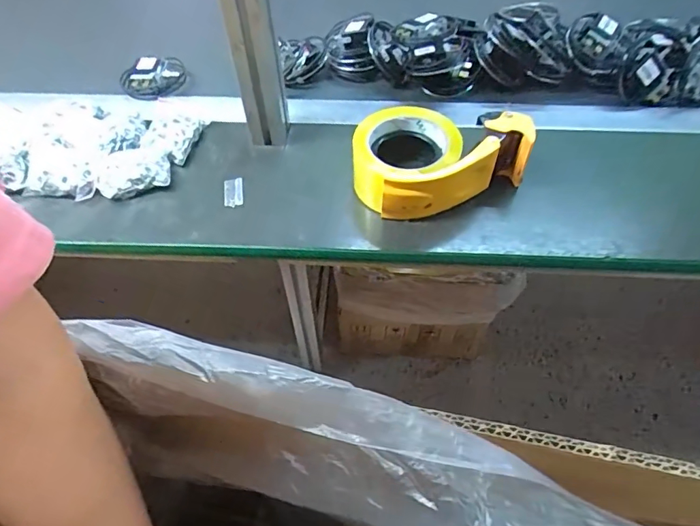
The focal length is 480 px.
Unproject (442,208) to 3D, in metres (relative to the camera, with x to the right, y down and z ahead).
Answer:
(0.095, -0.056, 0.496)

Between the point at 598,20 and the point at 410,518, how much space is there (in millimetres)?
620

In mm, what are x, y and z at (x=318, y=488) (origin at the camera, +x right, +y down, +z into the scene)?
(-17, 124, 266)

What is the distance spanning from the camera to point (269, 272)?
0.744 meters

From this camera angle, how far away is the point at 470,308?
96.3cm

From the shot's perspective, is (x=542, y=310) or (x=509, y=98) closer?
(x=509, y=98)

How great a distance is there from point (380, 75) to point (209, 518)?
0.547 meters

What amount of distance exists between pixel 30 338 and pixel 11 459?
0.063 meters

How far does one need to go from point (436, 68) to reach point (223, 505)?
535 millimetres

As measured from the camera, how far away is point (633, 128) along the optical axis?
588 mm

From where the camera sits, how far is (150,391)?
278 millimetres

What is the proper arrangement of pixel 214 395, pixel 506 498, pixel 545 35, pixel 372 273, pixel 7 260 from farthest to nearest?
pixel 372 273 > pixel 545 35 > pixel 214 395 > pixel 506 498 > pixel 7 260

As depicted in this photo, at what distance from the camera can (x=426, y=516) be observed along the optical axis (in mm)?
235

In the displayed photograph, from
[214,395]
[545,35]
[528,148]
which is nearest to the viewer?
[214,395]

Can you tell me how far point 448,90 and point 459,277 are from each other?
0.392m

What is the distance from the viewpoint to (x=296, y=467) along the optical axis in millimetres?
274

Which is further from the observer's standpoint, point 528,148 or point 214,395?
point 528,148

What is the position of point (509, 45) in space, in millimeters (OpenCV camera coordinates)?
(196, -266, 593)

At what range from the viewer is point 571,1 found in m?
0.949

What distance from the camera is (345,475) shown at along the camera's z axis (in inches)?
10.09

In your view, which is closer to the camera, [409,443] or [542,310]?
[409,443]

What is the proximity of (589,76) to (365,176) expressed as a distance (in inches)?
13.54

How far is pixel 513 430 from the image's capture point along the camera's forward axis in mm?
243
